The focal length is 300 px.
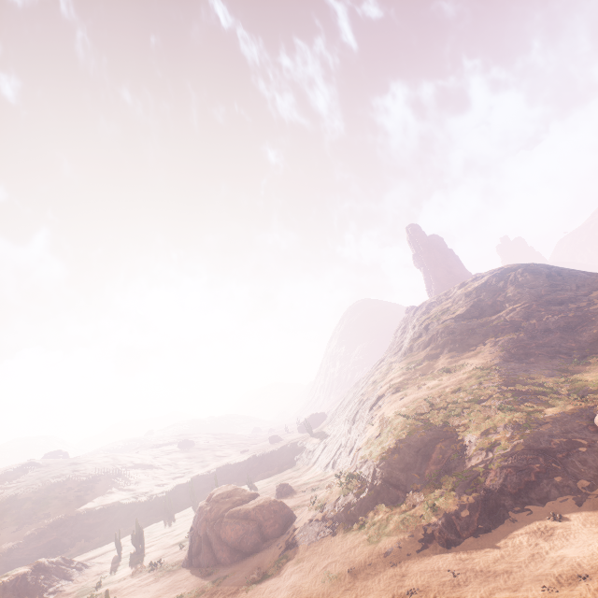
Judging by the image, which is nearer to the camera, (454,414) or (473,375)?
(454,414)

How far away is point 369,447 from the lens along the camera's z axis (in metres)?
27.7

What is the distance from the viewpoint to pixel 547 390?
26859 millimetres

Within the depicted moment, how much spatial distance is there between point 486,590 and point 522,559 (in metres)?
2.76

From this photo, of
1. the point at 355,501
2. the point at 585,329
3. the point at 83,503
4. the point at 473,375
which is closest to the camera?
the point at 355,501

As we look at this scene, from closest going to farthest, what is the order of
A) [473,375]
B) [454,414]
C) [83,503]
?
[454,414] → [473,375] → [83,503]

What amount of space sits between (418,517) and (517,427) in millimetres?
10272

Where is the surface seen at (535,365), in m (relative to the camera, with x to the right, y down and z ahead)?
(26.84, 7.57, 33.88)

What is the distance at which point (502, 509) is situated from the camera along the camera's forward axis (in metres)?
17.7

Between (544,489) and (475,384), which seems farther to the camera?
(475,384)

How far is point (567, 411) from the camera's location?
2266 centimetres

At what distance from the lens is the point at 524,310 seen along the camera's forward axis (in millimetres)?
44906

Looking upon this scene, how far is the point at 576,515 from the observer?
15656 mm

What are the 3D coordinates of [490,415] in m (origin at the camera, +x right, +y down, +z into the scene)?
(15.74, 9.58, 24.62)

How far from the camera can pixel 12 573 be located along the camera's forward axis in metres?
31.8

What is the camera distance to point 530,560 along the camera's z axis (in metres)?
14.0

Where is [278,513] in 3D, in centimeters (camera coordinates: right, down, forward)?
(-176, 1884, 2627)

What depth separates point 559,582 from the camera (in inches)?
482

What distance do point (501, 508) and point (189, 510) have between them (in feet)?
180

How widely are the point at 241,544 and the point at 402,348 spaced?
49429 mm

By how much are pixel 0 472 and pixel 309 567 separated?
9382 centimetres

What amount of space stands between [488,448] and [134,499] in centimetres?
6644

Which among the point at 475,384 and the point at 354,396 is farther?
the point at 354,396
